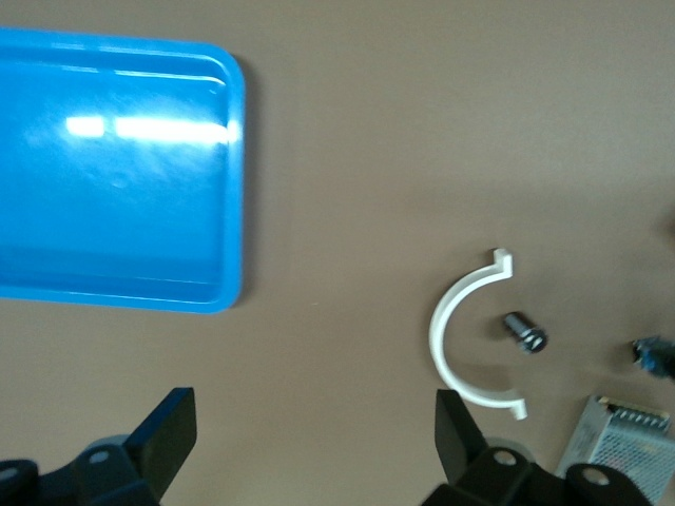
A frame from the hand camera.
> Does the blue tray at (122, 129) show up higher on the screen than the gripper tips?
Yes.
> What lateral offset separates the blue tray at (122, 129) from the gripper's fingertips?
Left: 8.4 inches.
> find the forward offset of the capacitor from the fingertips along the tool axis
9.6 inches.
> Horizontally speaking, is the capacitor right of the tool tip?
Yes.
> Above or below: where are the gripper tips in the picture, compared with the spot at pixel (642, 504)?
Above.
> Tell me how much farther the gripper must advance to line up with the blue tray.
10.5 inches.
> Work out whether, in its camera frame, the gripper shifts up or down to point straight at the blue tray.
Up.
